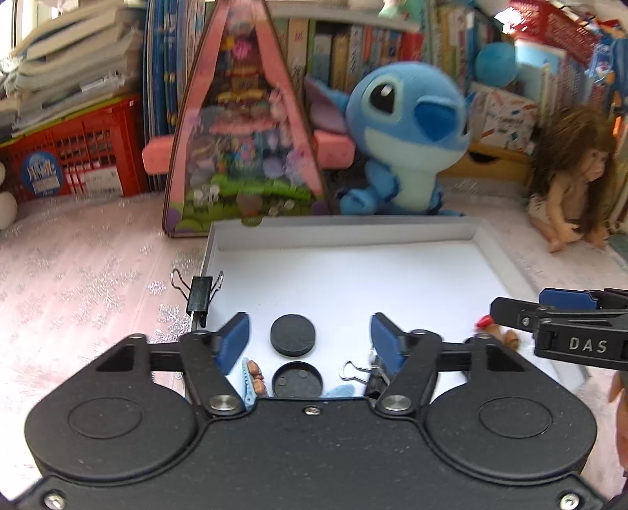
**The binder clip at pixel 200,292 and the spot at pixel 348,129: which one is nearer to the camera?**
The binder clip at pixel 200,292.

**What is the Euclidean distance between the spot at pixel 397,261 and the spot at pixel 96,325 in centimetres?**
28.7 cm.

